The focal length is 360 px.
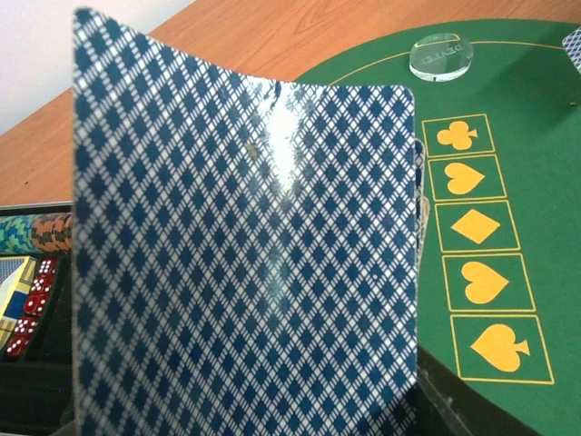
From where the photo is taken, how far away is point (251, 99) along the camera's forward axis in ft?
0.206

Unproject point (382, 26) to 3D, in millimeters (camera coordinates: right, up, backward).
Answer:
(111, 224, -410)

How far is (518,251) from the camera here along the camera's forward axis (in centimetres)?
26.1

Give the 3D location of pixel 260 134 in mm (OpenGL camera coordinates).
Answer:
(-5, 15, -63)

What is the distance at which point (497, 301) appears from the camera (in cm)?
25.0

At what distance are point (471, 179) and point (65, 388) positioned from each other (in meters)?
0.374

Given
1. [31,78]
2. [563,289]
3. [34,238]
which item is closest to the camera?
[563,289]

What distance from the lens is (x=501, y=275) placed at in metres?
0.256

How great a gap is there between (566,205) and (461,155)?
0.280 feet

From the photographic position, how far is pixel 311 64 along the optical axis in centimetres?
41.1

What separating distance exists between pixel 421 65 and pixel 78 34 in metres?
0.370

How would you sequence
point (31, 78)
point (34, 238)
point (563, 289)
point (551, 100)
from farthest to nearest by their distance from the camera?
point (31, 78), point (34, 238), point (551, 100), point (563, 289)

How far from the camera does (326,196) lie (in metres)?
0.064

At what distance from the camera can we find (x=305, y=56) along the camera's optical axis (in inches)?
16.46

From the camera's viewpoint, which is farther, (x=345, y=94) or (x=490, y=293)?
(x=490, y=293)

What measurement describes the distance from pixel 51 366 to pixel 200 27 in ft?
1.483

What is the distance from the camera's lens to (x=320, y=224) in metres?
0.064

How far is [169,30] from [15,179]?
29.3cm

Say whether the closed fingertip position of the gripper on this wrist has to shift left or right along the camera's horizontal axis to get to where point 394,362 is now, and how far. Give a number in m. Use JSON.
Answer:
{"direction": "right", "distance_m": 0.018}

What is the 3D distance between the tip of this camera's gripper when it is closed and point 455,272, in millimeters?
211

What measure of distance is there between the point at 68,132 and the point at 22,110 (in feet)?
0.373

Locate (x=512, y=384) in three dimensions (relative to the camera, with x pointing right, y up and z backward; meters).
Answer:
(0.144, -0.106, -0.226)

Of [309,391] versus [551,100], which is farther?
[551,100]

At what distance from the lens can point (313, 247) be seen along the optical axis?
0.208 ft

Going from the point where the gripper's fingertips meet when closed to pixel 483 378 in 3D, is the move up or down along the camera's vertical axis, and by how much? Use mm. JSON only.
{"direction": "down", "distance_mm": 70}

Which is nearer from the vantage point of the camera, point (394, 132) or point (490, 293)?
point (394, 132)

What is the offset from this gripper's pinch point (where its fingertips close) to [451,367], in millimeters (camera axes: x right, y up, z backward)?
(109, -65, -143)
